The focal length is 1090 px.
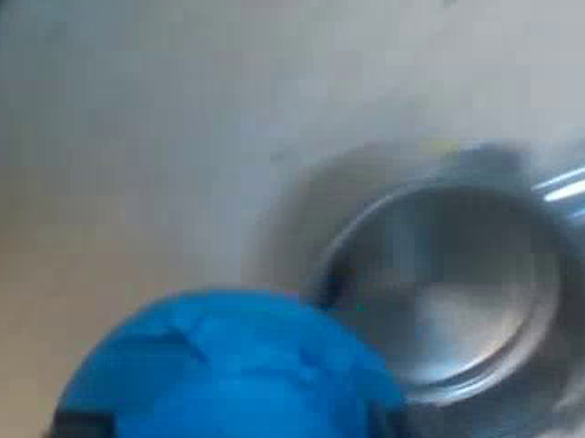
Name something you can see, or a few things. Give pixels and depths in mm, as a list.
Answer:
- blue tamper [229,406]: 120 mm

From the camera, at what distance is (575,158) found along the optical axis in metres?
0.248

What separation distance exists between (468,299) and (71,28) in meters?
0.102

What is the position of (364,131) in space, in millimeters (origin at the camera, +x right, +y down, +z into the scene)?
(16, -19, 243)

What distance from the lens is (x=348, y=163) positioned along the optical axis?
0.794ft

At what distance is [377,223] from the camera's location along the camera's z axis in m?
0.232

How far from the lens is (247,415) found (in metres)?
0.119

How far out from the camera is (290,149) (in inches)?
9.47

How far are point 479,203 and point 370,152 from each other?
28mm

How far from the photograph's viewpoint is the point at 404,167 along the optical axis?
243mm

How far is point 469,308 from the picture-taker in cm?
22.9

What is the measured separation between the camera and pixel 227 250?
0.777 feet

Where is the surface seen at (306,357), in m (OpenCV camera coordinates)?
(0.002, 0.017, 0.137)

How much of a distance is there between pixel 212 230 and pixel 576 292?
0.077 metres

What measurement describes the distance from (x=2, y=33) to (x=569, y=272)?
0.130 metres
